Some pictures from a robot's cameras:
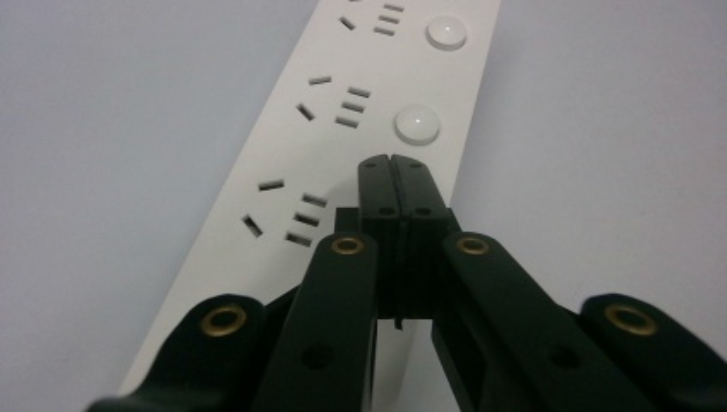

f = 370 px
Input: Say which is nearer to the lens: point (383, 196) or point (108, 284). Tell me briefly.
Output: Pretty sure it's point (383, 196).
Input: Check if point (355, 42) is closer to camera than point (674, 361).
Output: Nope
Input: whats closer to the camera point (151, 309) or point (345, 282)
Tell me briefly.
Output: Point (345, 282) is closer.
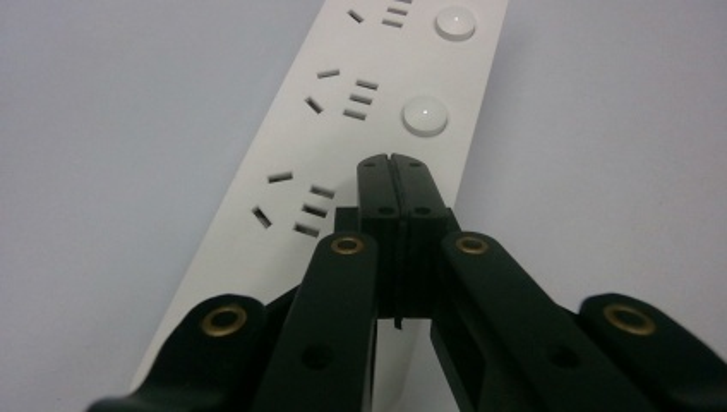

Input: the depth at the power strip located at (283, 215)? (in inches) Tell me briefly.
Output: Roughly 4.6 inches from the viewpoint.
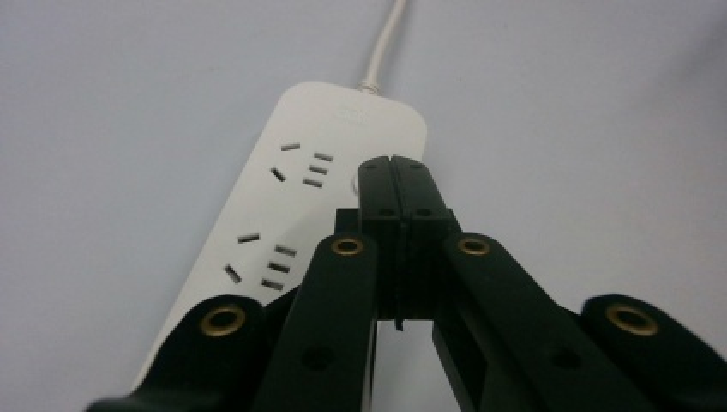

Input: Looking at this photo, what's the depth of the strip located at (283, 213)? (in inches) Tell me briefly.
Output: 5.7 inches from the camera.
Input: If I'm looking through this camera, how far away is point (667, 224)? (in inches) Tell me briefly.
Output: I'd estimate 7.3 inches.
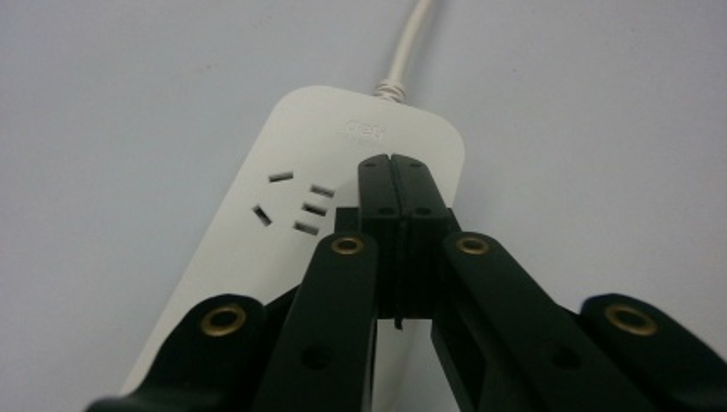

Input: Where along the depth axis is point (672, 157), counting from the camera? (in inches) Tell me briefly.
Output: Close to 6.1 inches.
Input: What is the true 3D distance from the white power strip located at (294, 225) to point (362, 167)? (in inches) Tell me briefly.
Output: Around 1.1 inches, point to point.
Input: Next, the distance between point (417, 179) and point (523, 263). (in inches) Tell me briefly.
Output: 2.7 inches
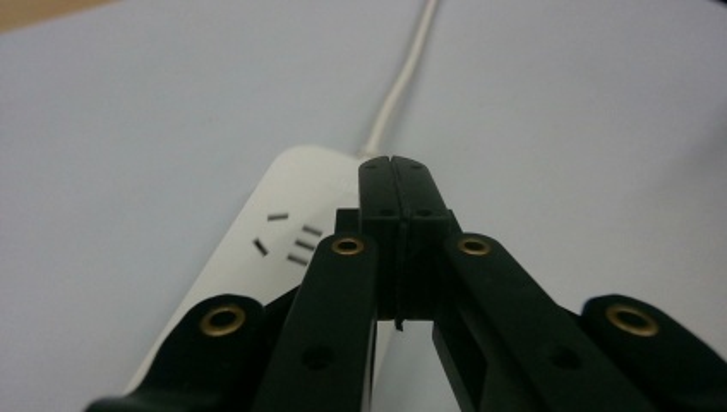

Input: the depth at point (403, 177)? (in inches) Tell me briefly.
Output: I'd estimate 3.8 inches.
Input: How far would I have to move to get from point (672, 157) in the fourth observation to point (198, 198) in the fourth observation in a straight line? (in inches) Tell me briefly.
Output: It's about 7.8 inches.
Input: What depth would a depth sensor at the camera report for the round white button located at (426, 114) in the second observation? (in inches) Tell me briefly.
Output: Looks like 4.9 inches.
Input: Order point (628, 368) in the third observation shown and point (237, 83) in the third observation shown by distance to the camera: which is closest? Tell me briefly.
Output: Point (628, 368) in the third observation shown is closer.
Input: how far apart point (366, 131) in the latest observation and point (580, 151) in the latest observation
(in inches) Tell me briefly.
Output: Around 5.2 inches, point to point.
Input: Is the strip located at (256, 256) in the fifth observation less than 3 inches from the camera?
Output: Nope
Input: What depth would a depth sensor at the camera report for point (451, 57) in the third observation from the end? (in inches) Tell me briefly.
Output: Somewhere near 9.3 inches.
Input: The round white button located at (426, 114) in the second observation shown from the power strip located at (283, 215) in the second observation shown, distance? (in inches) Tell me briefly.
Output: 2.3 inches
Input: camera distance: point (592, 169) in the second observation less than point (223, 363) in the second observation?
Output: Nope
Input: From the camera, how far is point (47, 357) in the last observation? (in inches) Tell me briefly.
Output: I'd say 5.5 inches.
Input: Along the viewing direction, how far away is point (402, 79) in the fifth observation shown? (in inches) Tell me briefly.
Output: Its depth is about 9.5 inches.
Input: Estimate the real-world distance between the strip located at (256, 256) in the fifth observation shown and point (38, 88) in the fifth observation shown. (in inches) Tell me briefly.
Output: Just about 7.6 inches.
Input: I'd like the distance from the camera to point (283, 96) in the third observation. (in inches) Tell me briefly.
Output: Depth: 6.7 inches.
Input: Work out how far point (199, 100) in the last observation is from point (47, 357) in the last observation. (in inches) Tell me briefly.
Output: They're about 5.8 inches apart.
